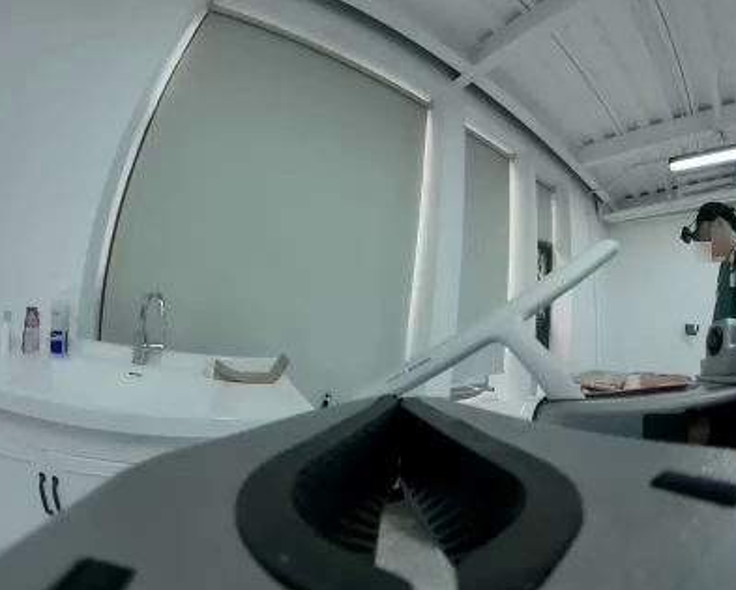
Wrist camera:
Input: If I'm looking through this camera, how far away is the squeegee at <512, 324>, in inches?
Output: ~6.6 in.
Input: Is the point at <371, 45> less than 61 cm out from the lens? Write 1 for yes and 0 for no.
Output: 0
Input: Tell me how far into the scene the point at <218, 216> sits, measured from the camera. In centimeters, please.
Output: ~120.2 cm.
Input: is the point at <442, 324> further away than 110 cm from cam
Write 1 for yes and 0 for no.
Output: 1
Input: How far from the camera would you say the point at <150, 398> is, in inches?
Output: ~26.9 in.
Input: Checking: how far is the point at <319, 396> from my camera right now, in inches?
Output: ~57.9 in.
